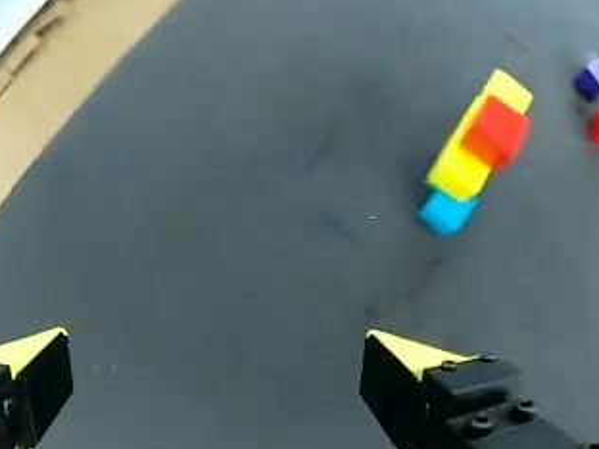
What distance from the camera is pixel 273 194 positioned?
32.9 cm

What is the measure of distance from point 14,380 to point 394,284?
283mm

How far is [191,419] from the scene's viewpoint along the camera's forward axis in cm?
29.9

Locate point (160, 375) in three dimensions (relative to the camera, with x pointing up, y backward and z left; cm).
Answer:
(-12.8, -30.5, 11.0)

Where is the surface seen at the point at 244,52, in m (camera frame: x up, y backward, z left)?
(0.160, -0.351, 0.047)

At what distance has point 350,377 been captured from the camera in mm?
304

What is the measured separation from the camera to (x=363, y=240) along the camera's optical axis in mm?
322

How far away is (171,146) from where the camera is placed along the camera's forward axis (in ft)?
1.107

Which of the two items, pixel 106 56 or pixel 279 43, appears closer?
pixel 279 43

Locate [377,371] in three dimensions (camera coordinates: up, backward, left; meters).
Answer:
(-0.041, -0.109, -0.023)

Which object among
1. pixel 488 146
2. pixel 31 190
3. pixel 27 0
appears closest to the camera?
pixel 488 146

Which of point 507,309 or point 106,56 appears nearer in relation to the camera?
point 507,309

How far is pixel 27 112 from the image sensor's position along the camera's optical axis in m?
1.135

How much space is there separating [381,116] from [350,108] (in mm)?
28

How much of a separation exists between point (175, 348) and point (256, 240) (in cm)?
11.1

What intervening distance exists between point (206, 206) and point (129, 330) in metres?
0.126

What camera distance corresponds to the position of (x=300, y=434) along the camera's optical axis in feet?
0.973

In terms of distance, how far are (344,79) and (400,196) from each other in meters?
0.114

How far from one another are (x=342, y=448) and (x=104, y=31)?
1417 millimetres

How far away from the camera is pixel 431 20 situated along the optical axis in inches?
13.91

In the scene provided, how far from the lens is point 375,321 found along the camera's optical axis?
1.021 feet

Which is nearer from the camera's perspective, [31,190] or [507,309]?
[507,309]

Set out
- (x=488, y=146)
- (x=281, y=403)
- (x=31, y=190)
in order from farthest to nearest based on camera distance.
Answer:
1. (x=31, y=190)
2. (x=281, y=403)
3. (x=488, y=146)
